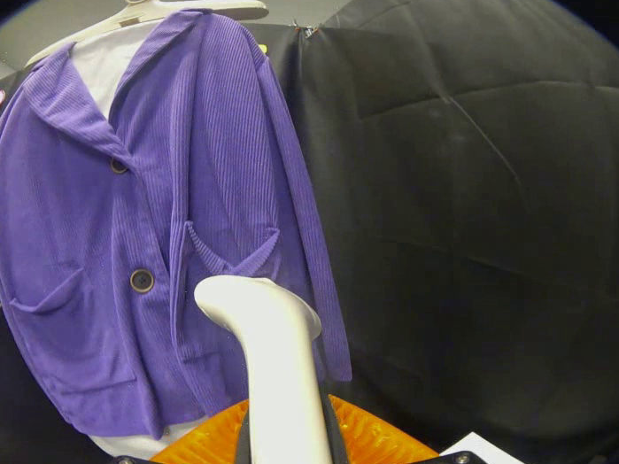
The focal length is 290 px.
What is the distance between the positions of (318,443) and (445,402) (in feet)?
2.27

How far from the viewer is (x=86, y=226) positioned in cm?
21.7

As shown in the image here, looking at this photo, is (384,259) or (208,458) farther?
(384,259)

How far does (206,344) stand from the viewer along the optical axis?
0.782 ft

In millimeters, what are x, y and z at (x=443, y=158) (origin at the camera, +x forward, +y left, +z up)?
(529, -269, 178)

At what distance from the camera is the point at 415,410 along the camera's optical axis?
2.081 ft

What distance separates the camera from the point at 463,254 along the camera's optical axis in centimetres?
51.5

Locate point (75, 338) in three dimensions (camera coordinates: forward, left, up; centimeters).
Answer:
(21.1, 24.6, -11.7)

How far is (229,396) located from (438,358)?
0.54 metres

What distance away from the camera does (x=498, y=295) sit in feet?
1.46

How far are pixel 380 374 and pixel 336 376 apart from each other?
587 millimetres

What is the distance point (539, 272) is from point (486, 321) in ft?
0.55

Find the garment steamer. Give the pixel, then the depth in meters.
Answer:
(283, 423), 0.087 meters

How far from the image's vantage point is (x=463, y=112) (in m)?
0.46

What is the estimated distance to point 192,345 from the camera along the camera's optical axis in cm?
22.8

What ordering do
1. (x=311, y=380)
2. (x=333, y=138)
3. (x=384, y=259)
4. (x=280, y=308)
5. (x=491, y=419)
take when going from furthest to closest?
(x=333, y=138), (x=384, y=259), (x=491, y=419), (x=280, y=308), (x=311, y=380)

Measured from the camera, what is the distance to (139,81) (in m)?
0.22

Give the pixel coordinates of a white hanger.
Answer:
[150, 11]

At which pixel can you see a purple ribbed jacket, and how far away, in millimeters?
(159, 228), 232 millimeters

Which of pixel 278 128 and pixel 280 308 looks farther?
pixel 278 128
